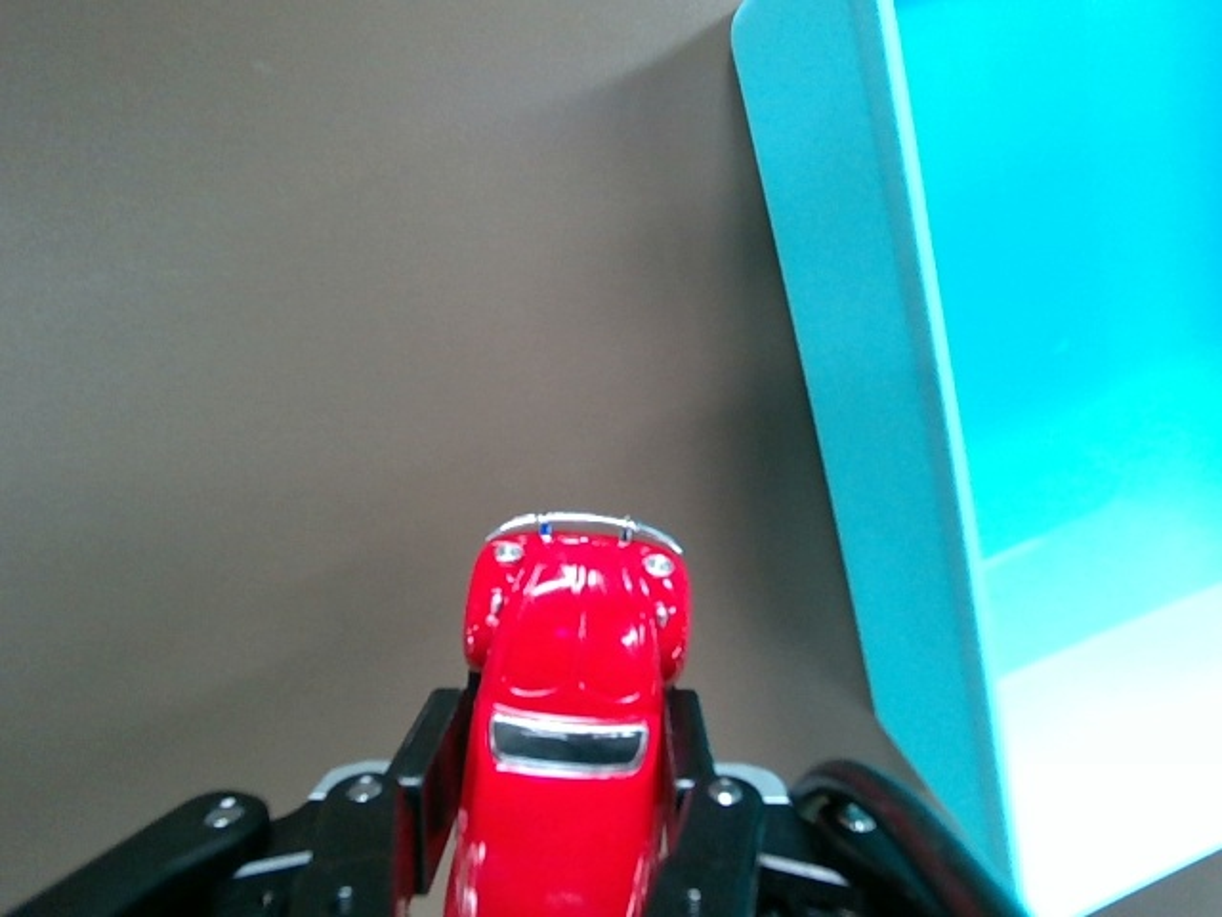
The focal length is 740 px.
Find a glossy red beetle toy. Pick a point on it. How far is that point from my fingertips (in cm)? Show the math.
Where the fingertips would meet: pixel (567, 730), depth ≈ 16.4 cm
Glossy red beetle toy: pixel (575, 629), depth ≈ 14.6 cm
Forward = object depth - fingertip depth = 14.6 - 16.4 = -1.8 cm
Right of the fingertips ≈ 0.3 cm
Down from the fingertips ≈ -2.7 cm
Total distance = sqrt(forward^2 + right^2 + down^2) = sqrt((-1.8)^2 + 0.3^2 + (-2.7)^2) = 3.3 cm
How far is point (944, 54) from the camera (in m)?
0.262
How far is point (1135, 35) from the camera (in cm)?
27.7
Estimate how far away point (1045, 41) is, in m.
0.270
